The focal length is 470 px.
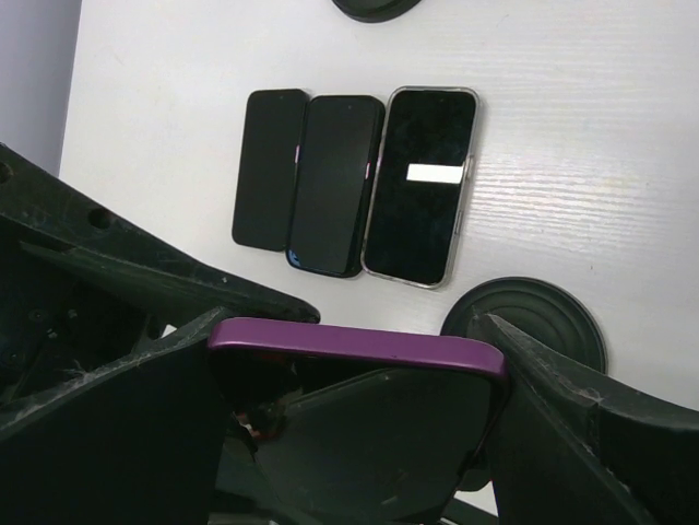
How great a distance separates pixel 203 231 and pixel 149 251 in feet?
1.130

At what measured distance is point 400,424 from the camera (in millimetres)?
115

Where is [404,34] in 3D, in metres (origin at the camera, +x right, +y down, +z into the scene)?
(0.045, -0.185, 0.379)

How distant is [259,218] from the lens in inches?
17.52

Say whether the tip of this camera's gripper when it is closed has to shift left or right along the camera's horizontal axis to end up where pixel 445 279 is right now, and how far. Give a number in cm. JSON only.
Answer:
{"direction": "right", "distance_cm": 7.0}

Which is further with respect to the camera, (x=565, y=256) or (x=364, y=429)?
(x=565, y=256)

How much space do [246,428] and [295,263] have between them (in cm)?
30.1

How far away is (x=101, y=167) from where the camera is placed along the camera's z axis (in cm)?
58.4

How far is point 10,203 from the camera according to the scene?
149 millimetres

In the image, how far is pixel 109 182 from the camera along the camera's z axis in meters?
0.574

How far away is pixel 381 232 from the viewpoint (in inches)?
14.96

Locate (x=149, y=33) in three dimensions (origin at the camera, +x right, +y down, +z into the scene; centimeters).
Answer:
(-22.9, -26.2, 54.1)

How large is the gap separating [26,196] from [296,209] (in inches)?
10.88

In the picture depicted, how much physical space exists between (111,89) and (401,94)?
0.394 metres

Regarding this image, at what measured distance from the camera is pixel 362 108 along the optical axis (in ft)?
1.269

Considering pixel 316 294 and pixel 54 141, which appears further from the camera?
pixel 54 141

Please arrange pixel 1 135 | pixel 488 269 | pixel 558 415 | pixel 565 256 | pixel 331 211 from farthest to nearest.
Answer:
pixel 1 135, pixel 331 211, pixel 488 269, pixel 565 256, pixel 558 415

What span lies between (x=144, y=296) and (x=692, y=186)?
0.309 m

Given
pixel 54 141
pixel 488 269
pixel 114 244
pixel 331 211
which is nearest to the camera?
pixel 114 244

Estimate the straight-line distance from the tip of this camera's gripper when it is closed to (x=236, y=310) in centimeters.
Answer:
3.9

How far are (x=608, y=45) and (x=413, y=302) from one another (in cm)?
22.4

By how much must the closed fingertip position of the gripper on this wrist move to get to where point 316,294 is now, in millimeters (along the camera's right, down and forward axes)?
(-31, 11, 270)

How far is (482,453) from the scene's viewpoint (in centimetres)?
12.4

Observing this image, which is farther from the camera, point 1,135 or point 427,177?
point 1,135

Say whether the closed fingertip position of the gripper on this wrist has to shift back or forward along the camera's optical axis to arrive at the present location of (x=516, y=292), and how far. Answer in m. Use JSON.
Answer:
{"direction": "forward", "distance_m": 0.177}

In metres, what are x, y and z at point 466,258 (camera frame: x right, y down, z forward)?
(0.088, -0.003, 0.351)

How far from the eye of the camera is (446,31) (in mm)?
361
